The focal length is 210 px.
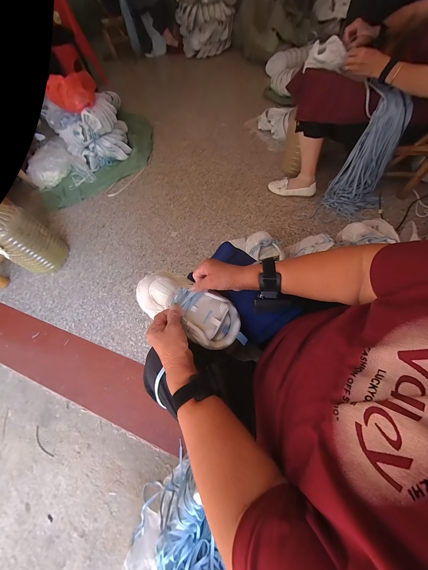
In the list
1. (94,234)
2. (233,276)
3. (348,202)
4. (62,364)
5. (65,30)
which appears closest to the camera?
(233,276)

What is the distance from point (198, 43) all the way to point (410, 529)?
2.836 metres

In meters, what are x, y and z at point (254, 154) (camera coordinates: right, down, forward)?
(0.246, -0.800, 1.290)

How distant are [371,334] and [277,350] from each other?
0.494 ft

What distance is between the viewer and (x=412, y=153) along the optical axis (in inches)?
33.28

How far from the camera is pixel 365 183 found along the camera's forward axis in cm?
95.0

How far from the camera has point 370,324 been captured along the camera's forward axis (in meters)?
0.242

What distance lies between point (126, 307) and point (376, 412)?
0.932m

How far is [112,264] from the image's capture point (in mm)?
1045

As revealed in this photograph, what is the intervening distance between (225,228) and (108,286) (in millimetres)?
641

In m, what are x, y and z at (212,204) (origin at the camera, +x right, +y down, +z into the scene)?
(-0.006, -0.447, 1.160)

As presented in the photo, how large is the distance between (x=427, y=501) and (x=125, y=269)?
108.1 cm

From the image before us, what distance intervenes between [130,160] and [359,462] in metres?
1.606

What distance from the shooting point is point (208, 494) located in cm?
22.6

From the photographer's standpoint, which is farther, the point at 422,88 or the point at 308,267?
the point at 422,88

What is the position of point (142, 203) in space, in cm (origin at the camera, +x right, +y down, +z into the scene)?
(-41.1, -46.7, 120.2)

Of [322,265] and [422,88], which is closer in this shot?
[322,265]

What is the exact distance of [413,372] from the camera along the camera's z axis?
0.586 ft

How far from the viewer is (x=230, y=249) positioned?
1.733 feet

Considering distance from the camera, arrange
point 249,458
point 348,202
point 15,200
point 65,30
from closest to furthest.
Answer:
1. point 249,458
2. point 348,202
3. point 15,200
4. point 65,30

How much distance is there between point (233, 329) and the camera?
1.409ft

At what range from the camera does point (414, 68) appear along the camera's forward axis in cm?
62.1
